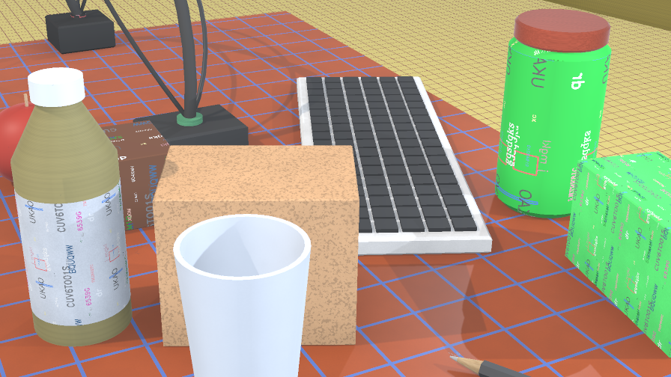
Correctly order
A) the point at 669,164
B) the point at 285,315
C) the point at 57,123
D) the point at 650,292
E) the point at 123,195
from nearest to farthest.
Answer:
the point at 285,315 < the point at 57,123 < the point at 650,292 < the point at 669,164 < the point at 123,195

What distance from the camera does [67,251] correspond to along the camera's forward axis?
1.802 feet

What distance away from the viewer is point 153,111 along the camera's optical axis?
0.938m

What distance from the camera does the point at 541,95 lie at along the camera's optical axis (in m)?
0.696

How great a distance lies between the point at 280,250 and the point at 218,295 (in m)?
0.060

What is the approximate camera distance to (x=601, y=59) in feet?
2.262

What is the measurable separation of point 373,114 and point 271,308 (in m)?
0.472

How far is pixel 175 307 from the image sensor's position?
0.566 meters

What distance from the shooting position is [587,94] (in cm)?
69.5

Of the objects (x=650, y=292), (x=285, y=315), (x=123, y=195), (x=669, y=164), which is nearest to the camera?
(x=285, y=315)

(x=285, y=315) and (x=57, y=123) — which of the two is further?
(x=57, y=123)

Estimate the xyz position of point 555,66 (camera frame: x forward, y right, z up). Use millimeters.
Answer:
(683, 157, 88)

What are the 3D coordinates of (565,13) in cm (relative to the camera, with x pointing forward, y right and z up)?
(72.2, 17.4, 13.2)

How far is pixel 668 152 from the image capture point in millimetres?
2547

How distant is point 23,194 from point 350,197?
0.185 m

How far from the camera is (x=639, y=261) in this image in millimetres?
594

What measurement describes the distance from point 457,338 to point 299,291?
17.2 centimetres

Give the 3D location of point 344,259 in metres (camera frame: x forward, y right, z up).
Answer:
(0.556, 0.005, -0.042)

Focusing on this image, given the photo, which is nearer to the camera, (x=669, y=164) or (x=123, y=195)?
(x=669, y=164)

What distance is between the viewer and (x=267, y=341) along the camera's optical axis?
0.450 metres

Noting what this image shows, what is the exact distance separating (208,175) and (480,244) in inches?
8.64

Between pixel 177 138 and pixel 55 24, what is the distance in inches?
14.57

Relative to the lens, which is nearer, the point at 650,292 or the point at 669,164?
the point at 650,292
